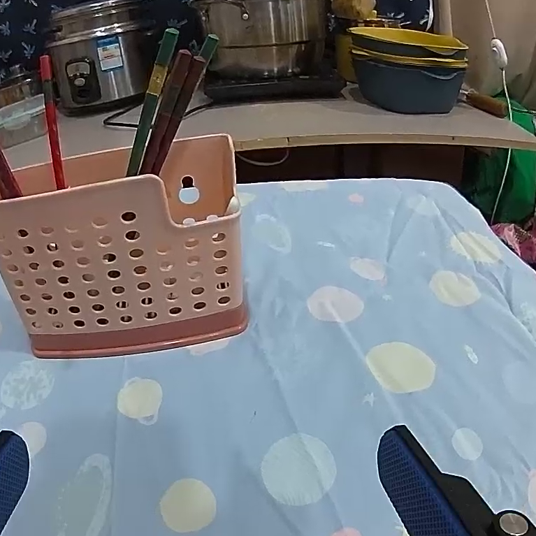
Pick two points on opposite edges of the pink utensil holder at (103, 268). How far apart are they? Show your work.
Real span ≈ 15.8 cm
Edges: (98, 152), (128, 353)
Span in pixels = √((128 - 98)² + (353 - 152)²) = 203 px
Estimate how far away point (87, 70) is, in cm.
78.9
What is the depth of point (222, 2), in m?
0.64
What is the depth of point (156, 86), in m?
0.21
